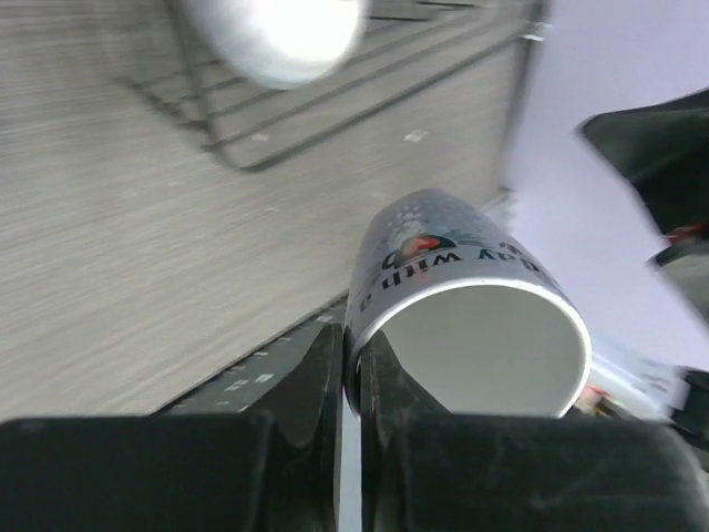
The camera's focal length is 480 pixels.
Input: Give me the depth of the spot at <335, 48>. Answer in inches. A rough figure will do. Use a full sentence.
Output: Relative to the camera, the spot at <335, 48> sits at a depth of 12 in.
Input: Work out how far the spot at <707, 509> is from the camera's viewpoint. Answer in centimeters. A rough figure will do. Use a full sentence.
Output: The camera sees the spot at <707, 509> at a depth of 3 cm.
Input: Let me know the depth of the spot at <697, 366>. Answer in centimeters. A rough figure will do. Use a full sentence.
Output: From the lens, the spot at <697, 366> is about 79 cm away.
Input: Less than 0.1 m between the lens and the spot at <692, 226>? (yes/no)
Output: no
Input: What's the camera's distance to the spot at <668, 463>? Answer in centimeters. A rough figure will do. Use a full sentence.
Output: The depth of the spot at <668, 463> is 3 cm.
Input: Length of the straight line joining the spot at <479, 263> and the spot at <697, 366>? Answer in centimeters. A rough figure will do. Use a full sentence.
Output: Measured in 3D, the distance from the spot at <479, 263> to the spot at <697, 366> is 88 cm.
